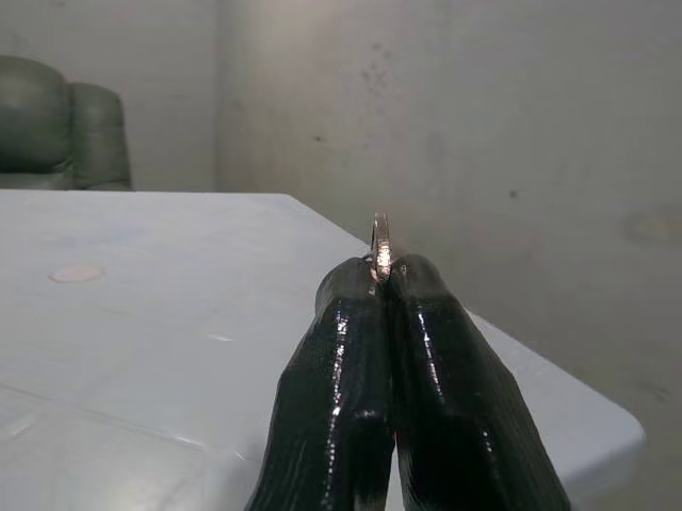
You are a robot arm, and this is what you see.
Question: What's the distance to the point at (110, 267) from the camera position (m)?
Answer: Approx. 0.498 metres.

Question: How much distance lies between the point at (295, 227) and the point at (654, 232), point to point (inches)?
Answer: Approx. 21.2 inches.

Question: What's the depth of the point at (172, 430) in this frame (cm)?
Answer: Approx. 27.5 centimetres.

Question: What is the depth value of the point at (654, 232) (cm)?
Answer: Approx. 45.2 centimetres.

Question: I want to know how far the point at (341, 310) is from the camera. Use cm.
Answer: Approx. 7.0 centimetres.

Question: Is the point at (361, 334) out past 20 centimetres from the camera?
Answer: No.

